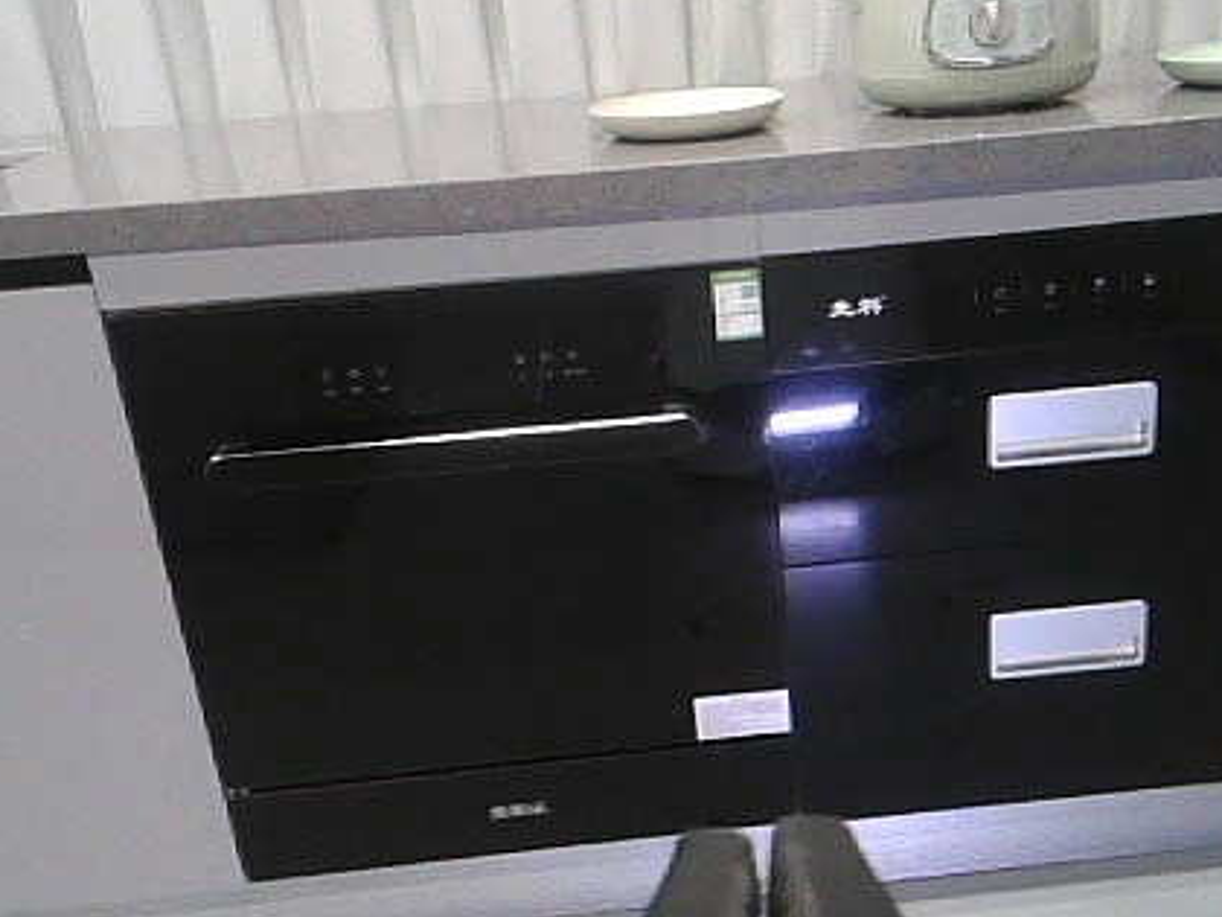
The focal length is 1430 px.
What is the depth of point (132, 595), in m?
1.40
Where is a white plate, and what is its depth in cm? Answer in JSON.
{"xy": [734, 117], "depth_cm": 135.3}
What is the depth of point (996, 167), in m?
1.27
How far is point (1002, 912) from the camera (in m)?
1.55
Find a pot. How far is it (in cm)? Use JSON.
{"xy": [1005, 30], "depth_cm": 132.3}
